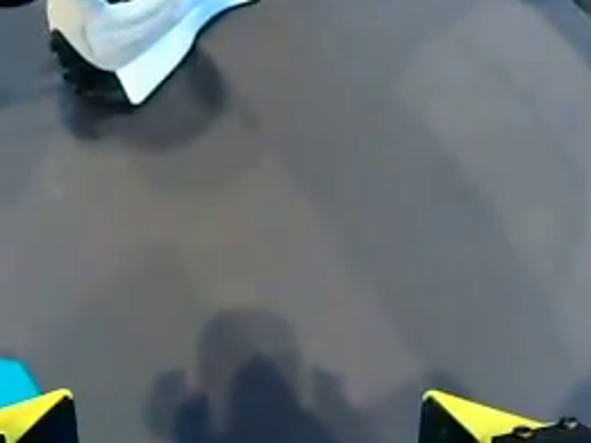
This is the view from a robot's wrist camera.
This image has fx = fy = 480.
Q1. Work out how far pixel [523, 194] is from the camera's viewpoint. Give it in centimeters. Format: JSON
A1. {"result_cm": 36.4}

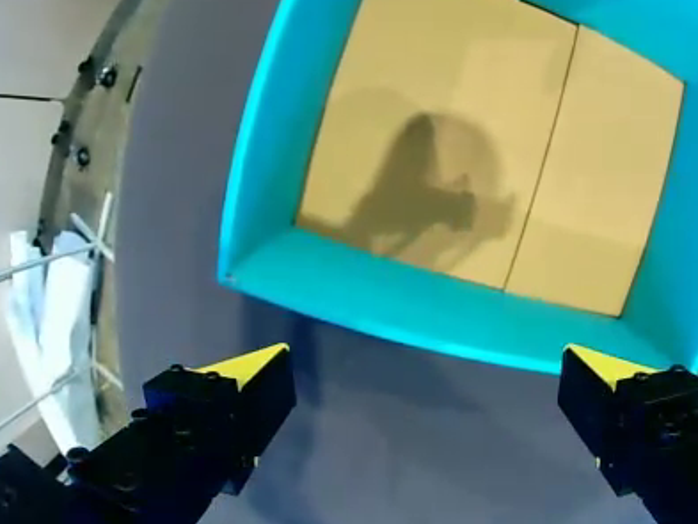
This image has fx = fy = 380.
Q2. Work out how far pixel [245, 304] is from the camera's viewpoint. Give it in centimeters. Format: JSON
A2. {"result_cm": 40.1}

